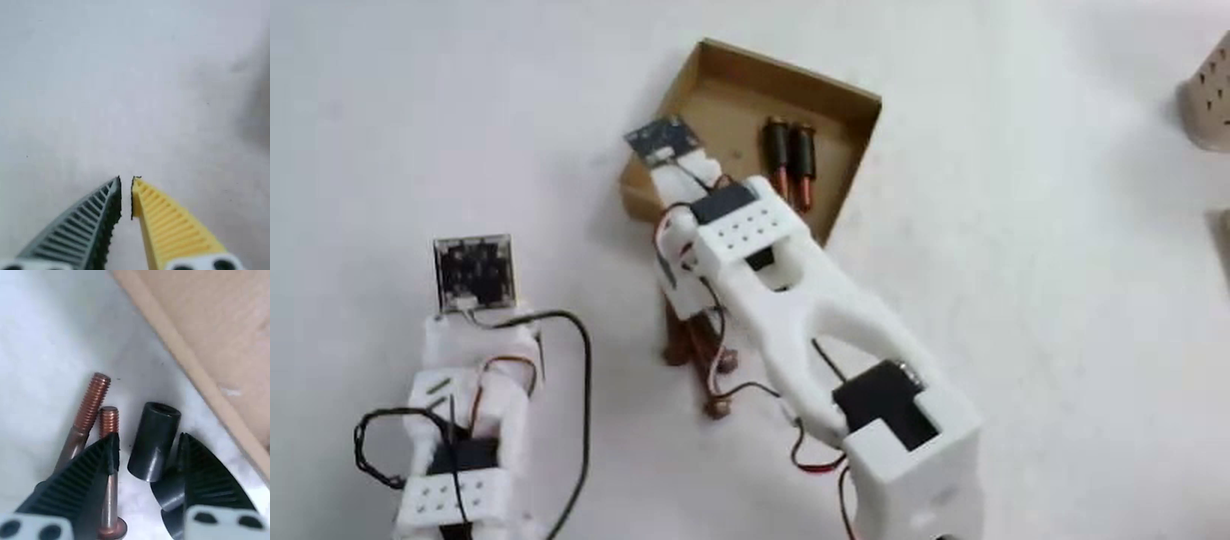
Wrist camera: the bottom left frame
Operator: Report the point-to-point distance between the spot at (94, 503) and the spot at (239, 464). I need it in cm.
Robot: Taking depth into account, the spot at (94, 503) and the spot at (239, 464) are 7.8 cm apart.
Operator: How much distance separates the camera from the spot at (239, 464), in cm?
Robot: The camera depth at the spot at (239, 464) is 13.2 cm.
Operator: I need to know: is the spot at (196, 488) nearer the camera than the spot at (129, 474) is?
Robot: Yes
